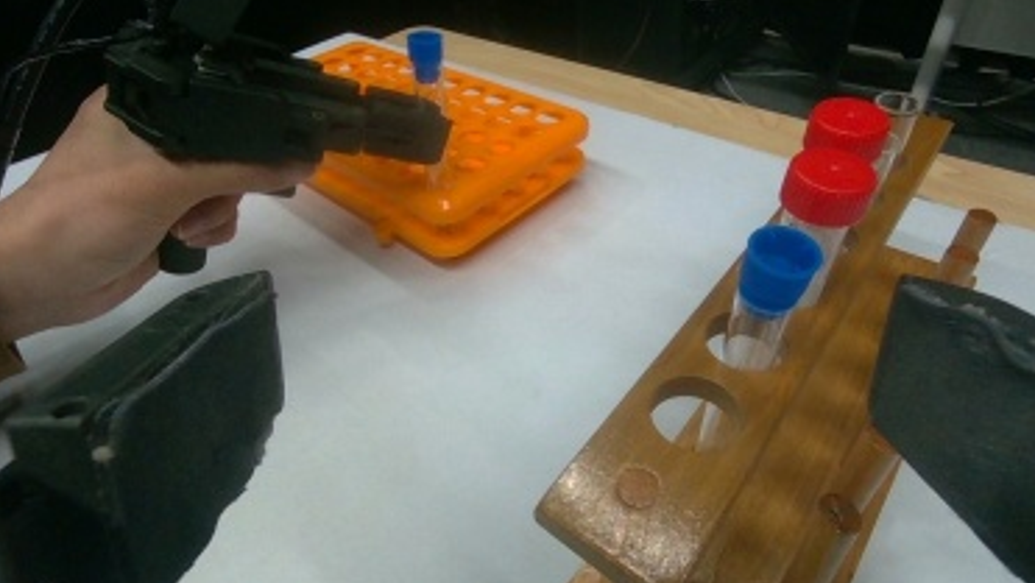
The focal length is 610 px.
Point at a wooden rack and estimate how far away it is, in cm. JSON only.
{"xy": [729, 509], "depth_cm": 13.8}
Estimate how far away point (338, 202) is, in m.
0.387
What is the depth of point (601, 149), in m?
0.423
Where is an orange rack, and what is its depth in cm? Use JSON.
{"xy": [511, 157], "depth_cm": 33.0}
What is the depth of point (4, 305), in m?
0.244
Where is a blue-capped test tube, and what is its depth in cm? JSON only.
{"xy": [782, 258], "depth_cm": 14.1}
